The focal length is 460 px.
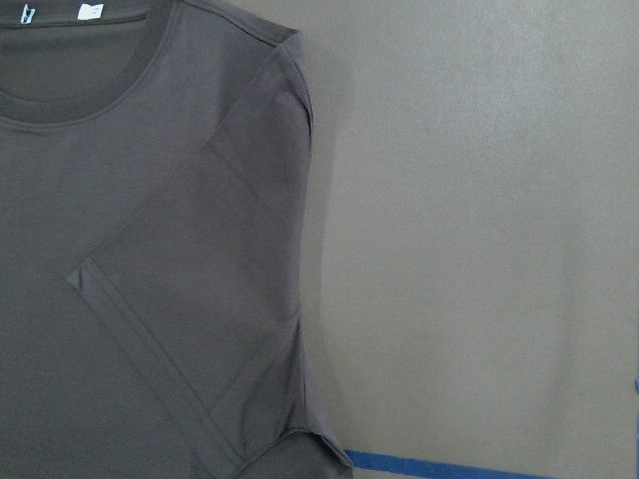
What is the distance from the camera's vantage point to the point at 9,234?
0.336 m

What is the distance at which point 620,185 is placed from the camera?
26.8 centimetres

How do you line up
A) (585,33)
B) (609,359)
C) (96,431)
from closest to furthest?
(609,359) → (585,33) → (96,431)

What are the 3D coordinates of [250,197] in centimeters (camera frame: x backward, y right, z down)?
(-30.6, -4.7, -2.7)

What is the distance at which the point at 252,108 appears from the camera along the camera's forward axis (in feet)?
1.023

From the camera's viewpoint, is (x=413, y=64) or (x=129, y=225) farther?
(x=129, y=225)

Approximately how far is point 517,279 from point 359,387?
115 millimetres

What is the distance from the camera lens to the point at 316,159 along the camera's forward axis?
30.4 centimetres

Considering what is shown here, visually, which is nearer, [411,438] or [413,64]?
[411,438]

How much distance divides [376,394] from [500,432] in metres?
0.073

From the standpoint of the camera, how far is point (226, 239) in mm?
305

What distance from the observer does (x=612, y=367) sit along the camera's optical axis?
0.849 feet

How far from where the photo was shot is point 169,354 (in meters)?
0.302

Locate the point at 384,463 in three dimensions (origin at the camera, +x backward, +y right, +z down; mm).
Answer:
(-275, 38, 135)

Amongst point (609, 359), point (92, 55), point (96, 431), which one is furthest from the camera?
point (92, 55)

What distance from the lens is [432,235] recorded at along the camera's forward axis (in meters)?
0.285

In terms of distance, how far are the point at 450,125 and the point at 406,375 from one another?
157 millimetres

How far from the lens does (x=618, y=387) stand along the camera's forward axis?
25.7cm

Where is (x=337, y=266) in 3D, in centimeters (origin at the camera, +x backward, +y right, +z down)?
(-29.3, 1.1, 1.8)

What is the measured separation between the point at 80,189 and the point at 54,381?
135 mm

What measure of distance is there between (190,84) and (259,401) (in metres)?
0.219

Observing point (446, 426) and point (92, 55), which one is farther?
point (92, 55)

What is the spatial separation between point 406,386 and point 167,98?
0.252 meters
